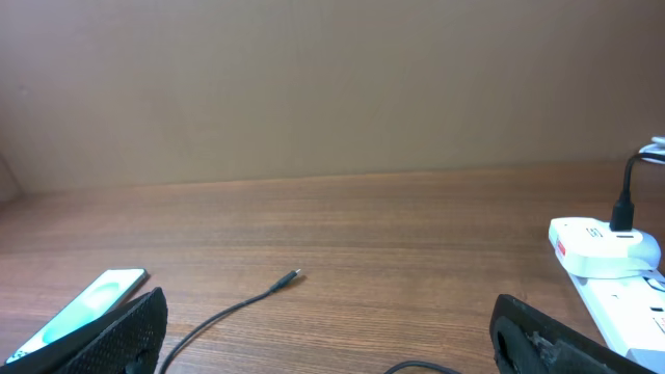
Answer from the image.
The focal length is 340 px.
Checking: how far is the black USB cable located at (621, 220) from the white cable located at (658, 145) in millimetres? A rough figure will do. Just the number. 333
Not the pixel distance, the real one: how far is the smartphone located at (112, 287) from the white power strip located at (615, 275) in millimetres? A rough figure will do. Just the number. 539
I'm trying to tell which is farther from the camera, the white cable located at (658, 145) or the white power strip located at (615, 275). white cable
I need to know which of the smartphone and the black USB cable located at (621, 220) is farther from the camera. smartphone
